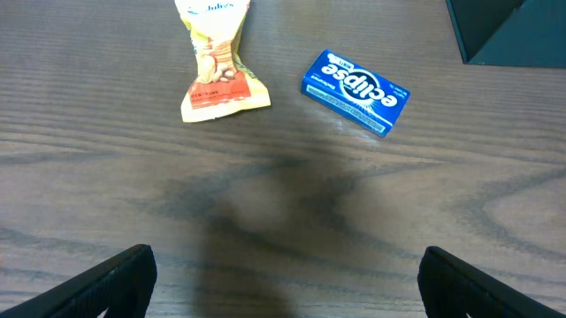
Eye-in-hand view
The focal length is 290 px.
Along the camera's viewing axis, the spot at pixel (495, 214) is 206 mm out.
The spot at pixel (126, 47) is at a depth of 250 mm.
From where the picture was taken, the spot at pixel (9, 273) is about 179 mm away.
The distance of the spot at pixel (495, 214) from the spot at pixel (484, 175) is about 30 mm.
Of the spot at pixel (11, 203) and the spot at pixel (2, 68), the one sitting further away is the spot at pixel (2, 68).
Measured from the camera, the spot at pixel (484, 175) is 218 mm away.
The spot at pixel (367, 137) has a depth from the camera of 226 mm.
